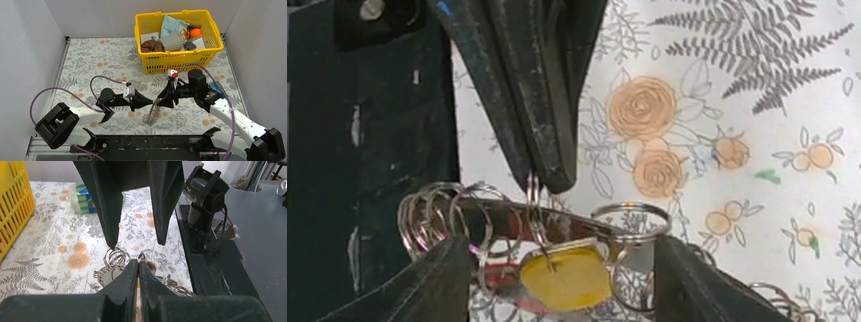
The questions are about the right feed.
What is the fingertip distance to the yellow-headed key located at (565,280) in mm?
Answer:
about 36 mm
